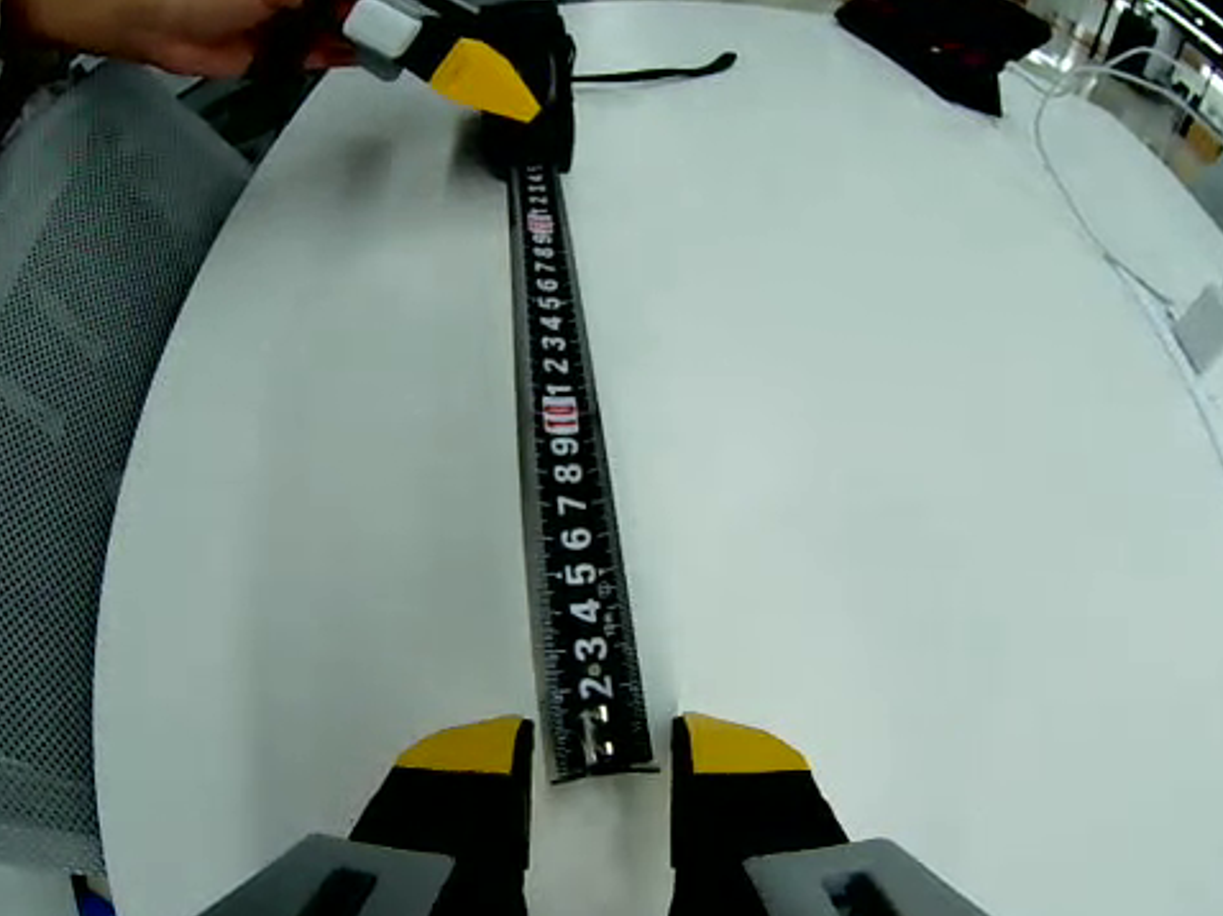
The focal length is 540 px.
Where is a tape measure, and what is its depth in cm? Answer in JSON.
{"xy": [592, 704], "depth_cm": 12.1}
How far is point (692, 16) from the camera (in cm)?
38.9
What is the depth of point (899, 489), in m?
0.162
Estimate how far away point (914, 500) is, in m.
0.160
